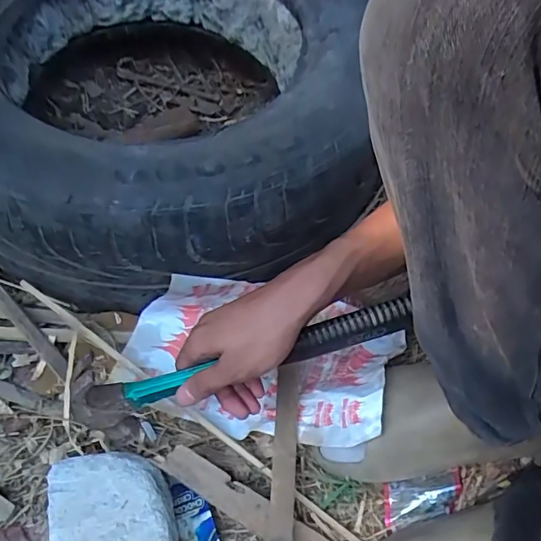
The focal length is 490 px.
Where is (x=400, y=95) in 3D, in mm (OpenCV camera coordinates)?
(48, -63, 205)

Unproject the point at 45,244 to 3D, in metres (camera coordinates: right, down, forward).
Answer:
(-0.223, -0.022, 0.484)

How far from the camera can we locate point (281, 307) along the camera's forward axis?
1.185 ft

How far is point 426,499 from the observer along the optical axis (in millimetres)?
456

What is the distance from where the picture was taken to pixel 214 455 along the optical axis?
488mm

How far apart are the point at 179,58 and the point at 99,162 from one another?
0.502 meters

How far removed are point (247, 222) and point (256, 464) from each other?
24.5cm

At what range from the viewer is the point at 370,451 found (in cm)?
46.2

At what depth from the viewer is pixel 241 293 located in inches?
22.35

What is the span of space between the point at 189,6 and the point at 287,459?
68.8cm

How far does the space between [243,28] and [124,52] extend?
0.215 meters

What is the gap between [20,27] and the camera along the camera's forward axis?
0.731 metres

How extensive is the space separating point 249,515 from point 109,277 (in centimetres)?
28.2

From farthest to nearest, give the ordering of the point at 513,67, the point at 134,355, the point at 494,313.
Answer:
the point at 134,355, the point at 494,313, the point at 513,67

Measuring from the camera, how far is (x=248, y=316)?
0.370 m

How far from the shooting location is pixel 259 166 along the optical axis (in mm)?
483

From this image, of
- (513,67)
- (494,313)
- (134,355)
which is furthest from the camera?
(134,355)

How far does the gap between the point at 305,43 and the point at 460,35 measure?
1.643 ft

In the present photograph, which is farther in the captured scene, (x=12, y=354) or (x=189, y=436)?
(x=12, y=354)

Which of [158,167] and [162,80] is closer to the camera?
[158,167]

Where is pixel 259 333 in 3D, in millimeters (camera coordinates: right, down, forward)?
(-9, 50, 361)

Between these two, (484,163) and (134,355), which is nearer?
(484,163)

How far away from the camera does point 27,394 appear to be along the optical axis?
523 millimetres
